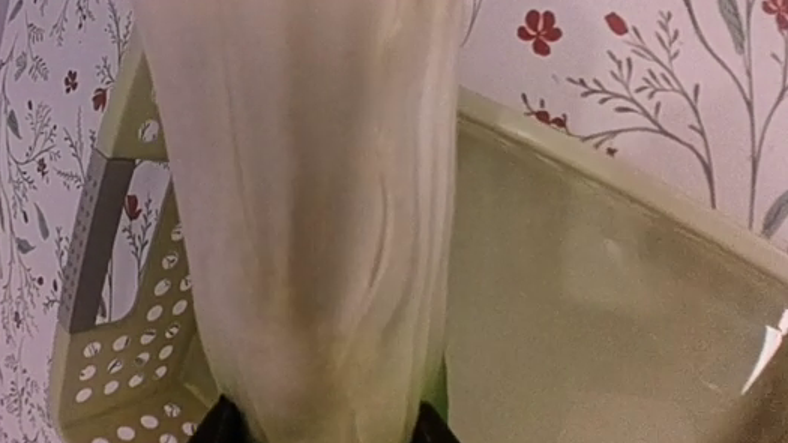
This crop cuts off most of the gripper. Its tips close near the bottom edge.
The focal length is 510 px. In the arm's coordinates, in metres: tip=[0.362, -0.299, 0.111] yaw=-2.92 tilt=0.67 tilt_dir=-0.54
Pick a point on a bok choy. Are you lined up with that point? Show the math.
Bok choy: at (296, 141)
Going straight down, the gripper lands at: (323, 423)
Offset right in the picture ≈ 0.008 m (measured in the arm's xy plane; from this camera angle, the point appears left of the landing spot)
Offset up in the picture ≈ 0.056 m
Picture right, in the arm's axes = (cos(yaw), sin(yaw)) = (cos(-2.92), sin(-2.92)) = (-0.976, -0.220)
Picture up, in the arm's axes = (-sin(yaw), cos(yaw)) = (0.220, -0.976)
Move = offset right × picture right + offset up × picture up = 0.008 × (-0.976, -0.220) + 0.056 × (0.220, -0.976) = (0.005, -0.056) m
Target = tip + move = (0.362, -0.299) + (0.005, -0.056) = (0.367, -0.355) m
Length of the move = √(0.005² + (-0.056)²) = 0.056 m
Lined up (within 0.02 m)? 0.056 ≥ 0.02, so no
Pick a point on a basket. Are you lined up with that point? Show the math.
Basket: at (131, 397)
Going straight down, the gripper lands at: (323, 423)
Offset right in the picture ≈ -0.155 m
Offset up in the picture ≈ -0.066 m (measured in the arm's xy plane; from this camera angle, the point appears above the landing spot)
Picture right, in the arm's axes = (cos(yaw), sin(yaw)) = (cos(-2.92), sin(-2.92)) = (-0.976, -0.220)
Picture up, in the arm's axes = (-sin(yaw), cos(yaw)) = (0.220, -0.976)
Move = offset right × picture right + offset up × picture up = -0.155 × (-0.976, -0.220) + (-0.066) × (0.220, -0.976) = (0.137, 0.099) m
Target = tip + move = (0.362, -0.299) + (0.137, 0.099) = (0.499, -0.200) m
Length of the move = √(0.137² + 0.099²) = 0.169 m
Lined up (within 0.02 m)? 0.169 ≥ 0.02, so no
